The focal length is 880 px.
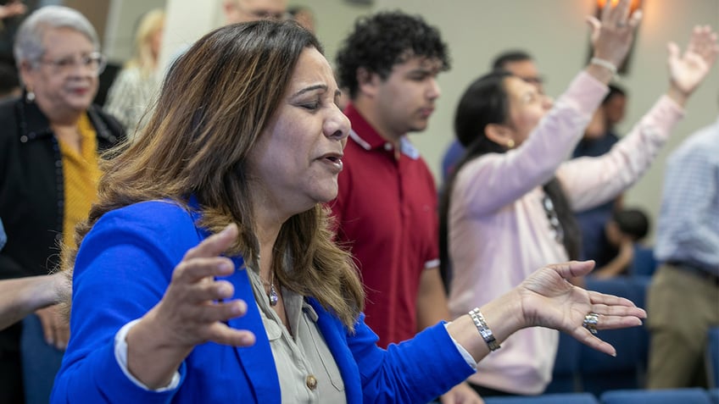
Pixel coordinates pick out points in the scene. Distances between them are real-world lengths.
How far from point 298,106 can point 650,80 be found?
517cm

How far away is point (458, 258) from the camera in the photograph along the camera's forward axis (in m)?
2.77

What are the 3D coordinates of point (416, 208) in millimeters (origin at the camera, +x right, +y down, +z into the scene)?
(162, 19, 2494)

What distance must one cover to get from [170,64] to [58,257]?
128cm

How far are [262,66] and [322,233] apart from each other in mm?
391

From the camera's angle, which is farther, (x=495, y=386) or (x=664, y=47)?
(x=664, y=47)

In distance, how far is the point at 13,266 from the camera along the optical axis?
243 cm

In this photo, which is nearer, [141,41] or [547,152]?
[547,152]

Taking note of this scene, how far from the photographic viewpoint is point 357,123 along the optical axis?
2.50 meters

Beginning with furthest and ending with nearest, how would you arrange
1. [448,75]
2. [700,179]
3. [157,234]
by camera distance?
[448,75], [700,179], [157,234]

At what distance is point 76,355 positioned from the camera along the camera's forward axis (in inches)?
45.0

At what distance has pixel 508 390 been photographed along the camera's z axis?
266 centimetres

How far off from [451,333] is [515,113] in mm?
1394

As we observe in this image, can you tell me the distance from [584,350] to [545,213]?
56.0 inches

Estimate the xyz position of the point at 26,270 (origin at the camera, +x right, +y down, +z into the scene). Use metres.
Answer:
(-0.93, 0.19, 2.48)

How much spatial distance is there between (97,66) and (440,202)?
118cm

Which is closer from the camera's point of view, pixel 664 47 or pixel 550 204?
pixel 550 204

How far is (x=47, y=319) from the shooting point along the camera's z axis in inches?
91.9

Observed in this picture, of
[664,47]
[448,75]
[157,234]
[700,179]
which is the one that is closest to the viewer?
[157,234]

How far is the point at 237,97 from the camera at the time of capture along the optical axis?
1383mm

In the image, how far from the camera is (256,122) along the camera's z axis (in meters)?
1.40

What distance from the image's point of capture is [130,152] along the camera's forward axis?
1.45 metres

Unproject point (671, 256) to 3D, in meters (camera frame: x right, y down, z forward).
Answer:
(1.39, 0.24, 3.93)
